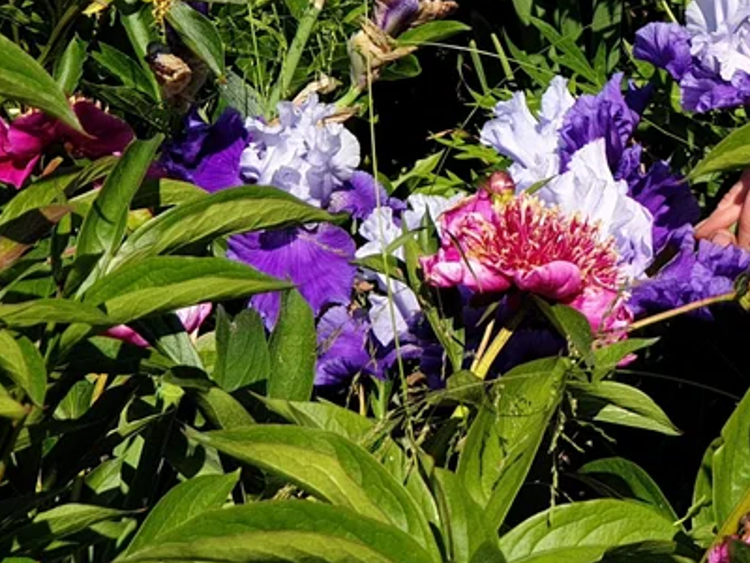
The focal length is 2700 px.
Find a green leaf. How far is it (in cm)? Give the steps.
Position in the image: (289, 541)
Opposite edges: (117, 560), (435, 556)
Apparent size = sqrt((435 - 117)^2 + (560 - 556)^2) = 318 px
Real size ≈ 11.5 cm
Depth = focal length * real size / apparent size = 2700 * 11.5 / 318 = 97.6 cm
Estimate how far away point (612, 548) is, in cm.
106.8
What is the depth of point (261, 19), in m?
1.429
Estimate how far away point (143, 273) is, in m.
1.065
